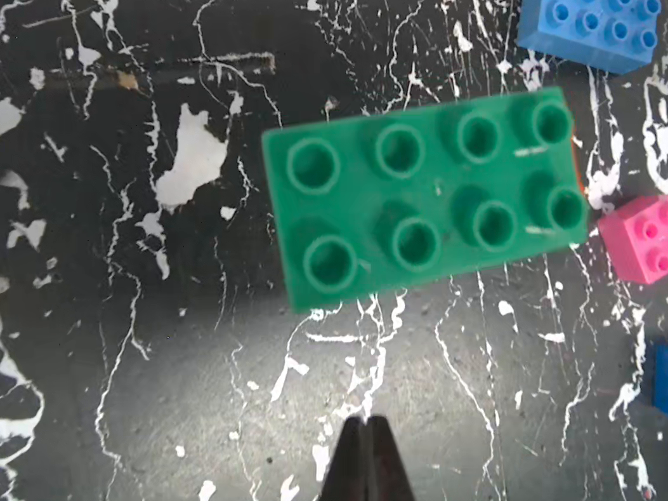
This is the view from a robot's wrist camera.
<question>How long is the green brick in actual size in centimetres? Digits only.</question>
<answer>6.1</answer>
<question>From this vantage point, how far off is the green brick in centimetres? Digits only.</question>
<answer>8.2</answer>
